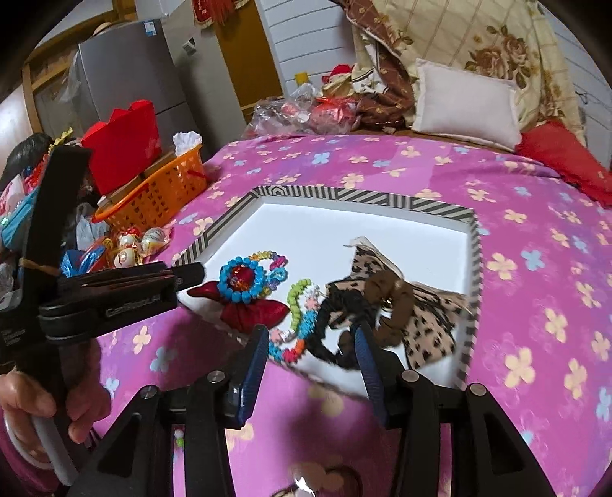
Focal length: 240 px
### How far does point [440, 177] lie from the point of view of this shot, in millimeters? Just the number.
333

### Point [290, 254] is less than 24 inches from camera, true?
Yes

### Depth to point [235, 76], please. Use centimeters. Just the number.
98.1

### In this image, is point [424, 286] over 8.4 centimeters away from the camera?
Yes

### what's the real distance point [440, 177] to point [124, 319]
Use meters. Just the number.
0.440

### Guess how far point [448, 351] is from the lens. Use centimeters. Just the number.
15.0

